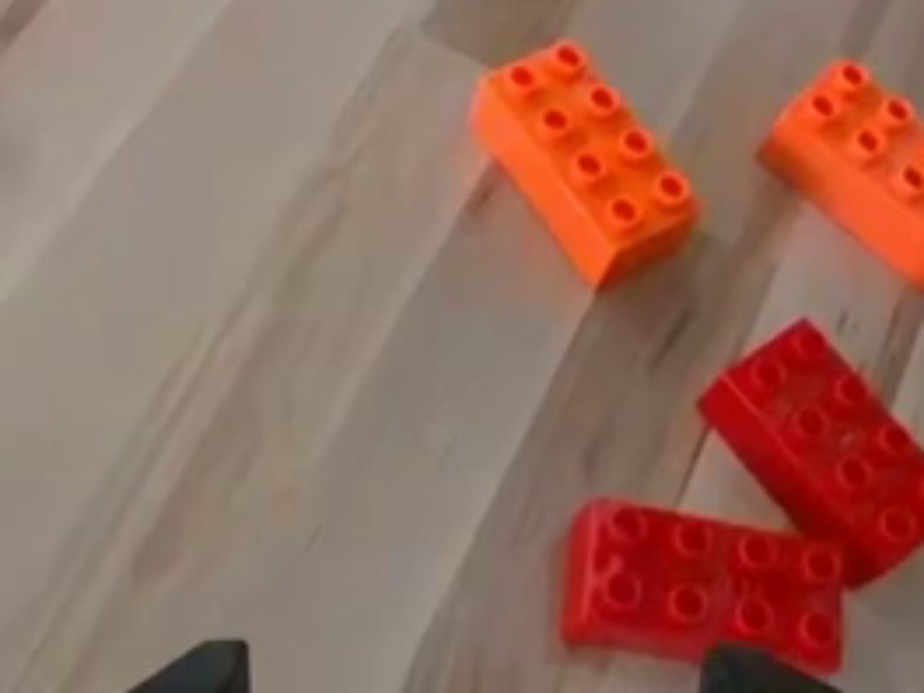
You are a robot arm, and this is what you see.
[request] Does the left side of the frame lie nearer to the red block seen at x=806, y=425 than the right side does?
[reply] no
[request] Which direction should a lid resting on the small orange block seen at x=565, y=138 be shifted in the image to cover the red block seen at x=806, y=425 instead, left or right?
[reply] right
